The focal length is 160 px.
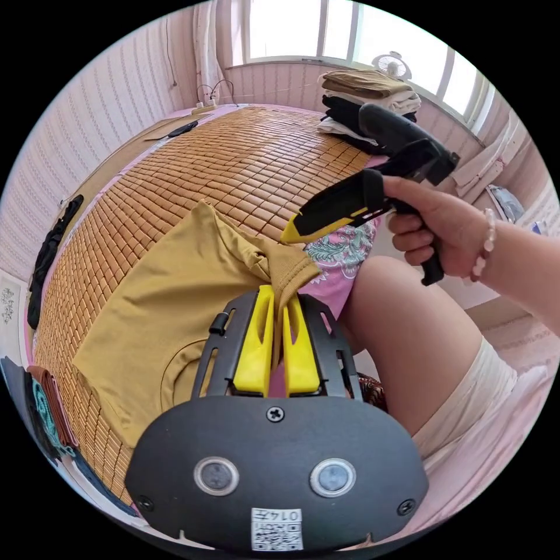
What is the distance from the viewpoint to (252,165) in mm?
402

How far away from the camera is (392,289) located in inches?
10.03

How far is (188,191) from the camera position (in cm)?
36.9

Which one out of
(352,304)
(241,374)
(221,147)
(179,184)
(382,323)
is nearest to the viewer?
(241,374)

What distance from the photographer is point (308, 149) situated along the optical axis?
17.67 inches

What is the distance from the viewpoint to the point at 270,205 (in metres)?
0.34

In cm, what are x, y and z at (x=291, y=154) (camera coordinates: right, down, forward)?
(3.2, -41.8, 42.9)

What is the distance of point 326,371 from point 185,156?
785 millimetres

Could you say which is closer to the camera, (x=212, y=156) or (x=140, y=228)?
(x=140, y=228)

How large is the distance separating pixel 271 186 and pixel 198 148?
0.46 meters

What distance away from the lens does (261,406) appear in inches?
1.86

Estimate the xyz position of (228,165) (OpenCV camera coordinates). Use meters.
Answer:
(-0.162, -0.370, 0.412)

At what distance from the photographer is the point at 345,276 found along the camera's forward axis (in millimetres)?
309

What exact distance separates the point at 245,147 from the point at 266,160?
14.5cm

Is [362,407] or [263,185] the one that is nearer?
[362,407]

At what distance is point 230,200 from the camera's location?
0.35 metres

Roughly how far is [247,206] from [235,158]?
0.869ft

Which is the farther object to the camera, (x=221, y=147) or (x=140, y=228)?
(x=221, y=147)

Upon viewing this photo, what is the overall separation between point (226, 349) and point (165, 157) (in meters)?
0.86

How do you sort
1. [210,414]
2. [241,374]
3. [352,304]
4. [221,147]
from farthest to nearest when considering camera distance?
1. [221,147]
2. [352,304]
3. [241,374]
4. [210,414]

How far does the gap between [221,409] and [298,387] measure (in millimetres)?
32

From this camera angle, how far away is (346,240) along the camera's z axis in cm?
32.2

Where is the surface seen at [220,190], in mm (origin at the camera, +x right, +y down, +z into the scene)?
(-155, -242, 362)
